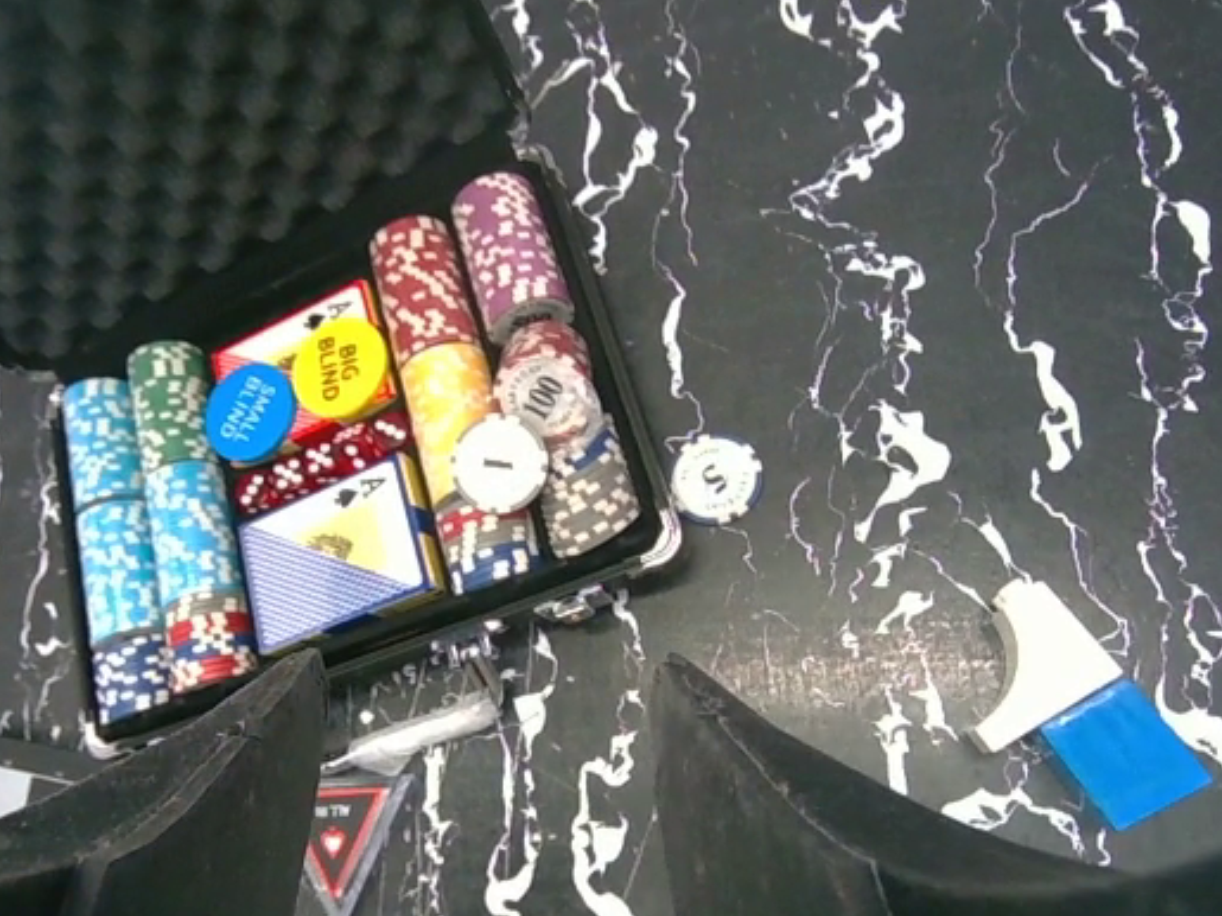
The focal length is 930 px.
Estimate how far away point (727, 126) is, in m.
0.428
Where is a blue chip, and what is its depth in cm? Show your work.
Location: (250, 409)
Endpoints: (251, 366), (251, 461)
Apparent span = 461 − 366 = 95 px
True span ≈ 4.8 cm
Depth = focal length × true span ÷ apparent span = 930 × 4.8 ÷ 95 = 47.0 cm
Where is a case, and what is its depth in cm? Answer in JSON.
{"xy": [72, 167], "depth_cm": 39.3}
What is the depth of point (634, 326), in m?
0.424
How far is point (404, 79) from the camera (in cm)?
39.2
